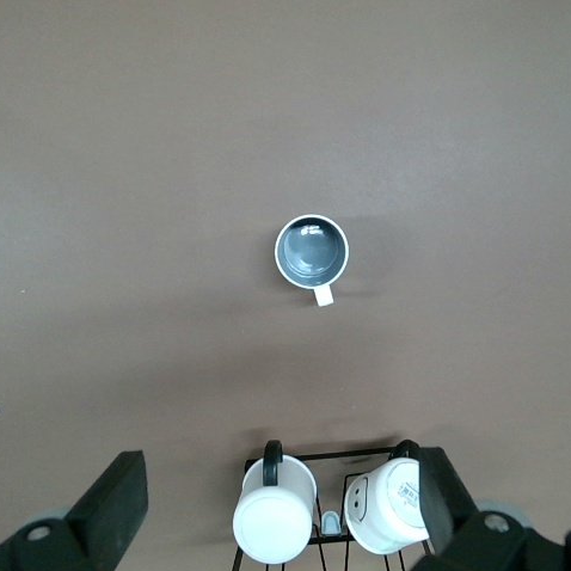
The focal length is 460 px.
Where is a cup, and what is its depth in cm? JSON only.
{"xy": [275, 508], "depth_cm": 50.7}
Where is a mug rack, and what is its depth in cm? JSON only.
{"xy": [370, 453], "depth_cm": 64.7}
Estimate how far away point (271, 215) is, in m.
0.604
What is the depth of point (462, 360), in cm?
63.0
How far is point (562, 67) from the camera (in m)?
0.575
